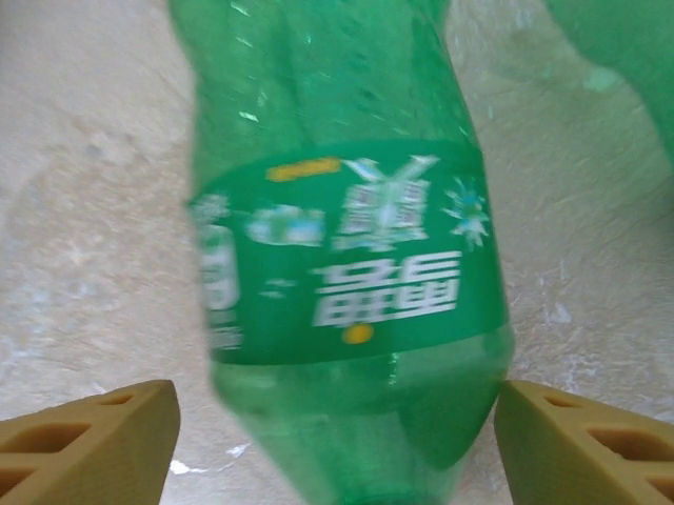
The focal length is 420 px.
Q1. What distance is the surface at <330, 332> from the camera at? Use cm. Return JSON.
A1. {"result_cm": 7.6}

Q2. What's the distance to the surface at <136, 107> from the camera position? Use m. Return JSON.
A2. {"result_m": 0.132}

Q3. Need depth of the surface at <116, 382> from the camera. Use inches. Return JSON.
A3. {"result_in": 5.0}

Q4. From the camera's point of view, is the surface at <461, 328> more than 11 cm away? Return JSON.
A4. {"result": false}

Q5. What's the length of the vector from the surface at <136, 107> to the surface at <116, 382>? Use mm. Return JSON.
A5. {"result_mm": 86}

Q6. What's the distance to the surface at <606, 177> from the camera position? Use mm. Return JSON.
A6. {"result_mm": 115}

